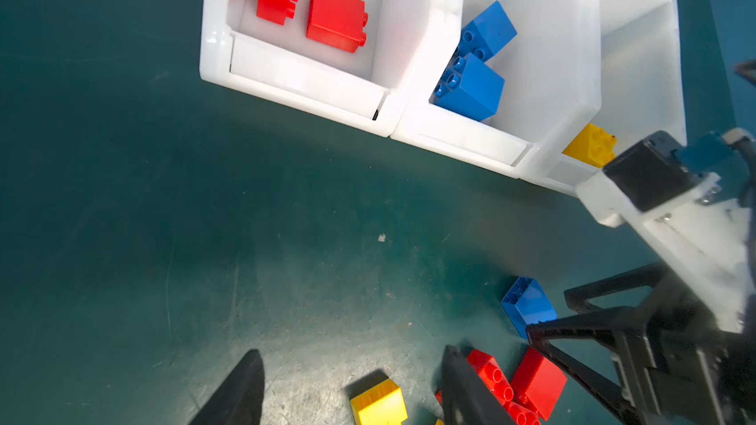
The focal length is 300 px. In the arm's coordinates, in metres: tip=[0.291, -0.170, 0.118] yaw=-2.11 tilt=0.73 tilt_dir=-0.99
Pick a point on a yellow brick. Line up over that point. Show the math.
Yellow brick: at (379, 405)
Spot straight below the gripper: (293, 283)
Gap right in the picture: about 0.053 m
Gap up in the picture: about -0.070 m
Picture right, in the arm's axes = (cos(yaw), sin(yaw)) = (cos(-2.11), sin(-2.11)) = (-0.513, -0.858)
Picture up, in the arm's axes = (-sin(yaw), cos(yaw)) = (0.858, -0.513)
Move = gap right * picture right + gap up * picture up = 0.053 * (-0.513, -0.858) + (-0.070) * (0.858, -0.513) = (-0.087, -0.010) m
Goal = tip + move = (0.291, -0.170) + (-0.087, -0.010) = (0.204, -0.180) m
Length of the move = sqrt((-0.087)^2 + (-0.010)^2) = 0.088 m
Lined up before moving (within 0.02 m)? 0.088 >= 0.02, so no
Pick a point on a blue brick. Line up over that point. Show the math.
Blue brick: at (528, 308)
Spot straight below the gripper: (293, 283)
Gap right in the picture: about 0.186 m
Gap up in the picture: about -0.028 m
Picture right, in the arm's axes = (cos(yaw), sin(yaw)) = (cos(-2.11), sin(-2.11)) = (-0.513, -0.858)
Picture up, in the arm's axes = (-sin(yaw), cos(yaw)) = (0.858, -0.513)
Move = gap right * picture right + gap up * picture up = 0.186 * (-0.513, -0.858) + (-0.028) * (0.858, -0.513) = (-0.119, -0.145) m
Goal = tip + move = (0.291, -0.170) + (-0.119, -0.145) = (0.172, -0.315) m
Length of the move = sqrt((-0.119)^2 + (-0.145)^2) = 0.188 m
Lined up before moving (within 0.02 m)? 0.188 >= 0.02, so no
